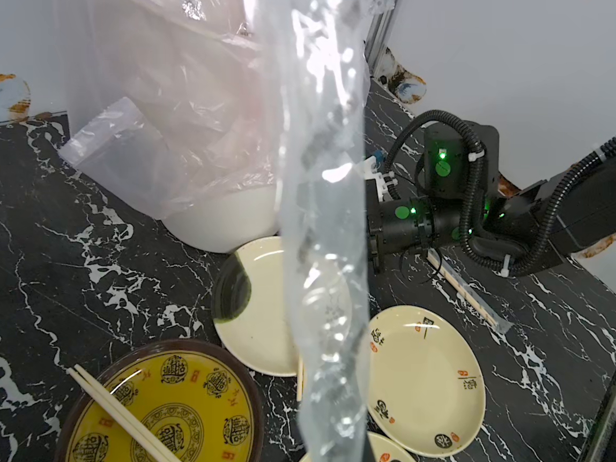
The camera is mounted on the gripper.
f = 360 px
| proximity winner pixel (x=392, y=305) vs pixel (x=186, y=330) | Pixel (x=186, y=330) |
| pixel (x=210, y=374) camera range | 34.4 centimetres |
| pixel (x=392, y=305) → pixel (x=216, y=425) length | 23.0 centimetres |
| distance from camera to pixel (x=169, y=295) | 39.1 centimetres |
| closer to camera (pixel (x=178, y=90) vs pixel (x=216, y=425)) | Pixel (x=178, y=90) |
| viewer distance to pixel (x=423, y=101) | 78.6 centimetres |
